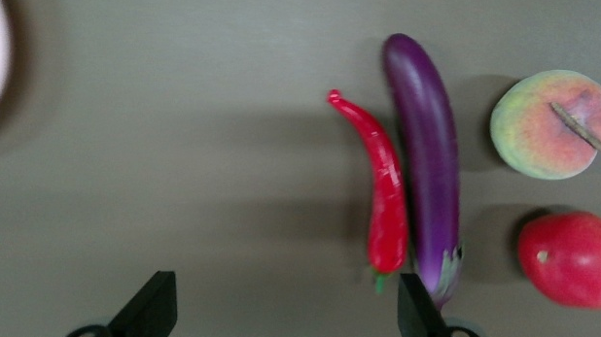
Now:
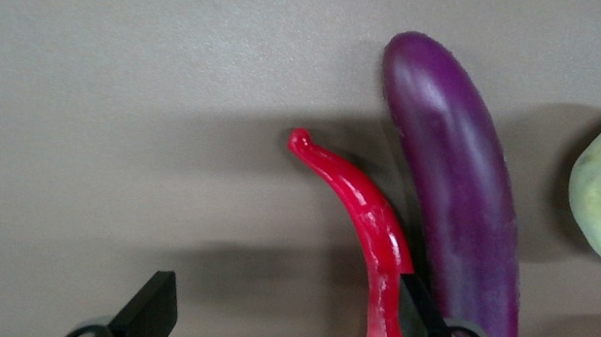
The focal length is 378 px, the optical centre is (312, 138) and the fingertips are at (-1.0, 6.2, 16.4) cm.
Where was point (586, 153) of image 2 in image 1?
[499, 103]
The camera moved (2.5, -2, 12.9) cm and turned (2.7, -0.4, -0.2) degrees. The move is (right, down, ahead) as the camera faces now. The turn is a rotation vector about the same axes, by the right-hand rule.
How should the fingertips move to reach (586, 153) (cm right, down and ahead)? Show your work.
Same point in image 1: (499, 103)
Lens distortion: small
Corrected for the turn = (499, 103) rotated by (-2.7, 0.4, 0.2) degrees = (502, 121)
Shift in x = 502 - 586 = -84 px
Pixels from centre = 502 - 312 = 190 px
Depth = (focal length · move right - pixels from centre · move ahead) / shift = (378 · 2.5 - 190 · 12.9) / (-84) = (945 - 2451) / (-84) = -1506 / (-84) = 17.9 cm
Right of the camera ≈ 13.2 cm
Down from the camera ≈ 0.8 cm
From the fingertips = (right, down, depth) - fingertips = (13.2, 0.8, 17.9) - (-1.0, 6.2, 16.4) = (14.2, -5.4, 1.5) cm
Between the fingers? no
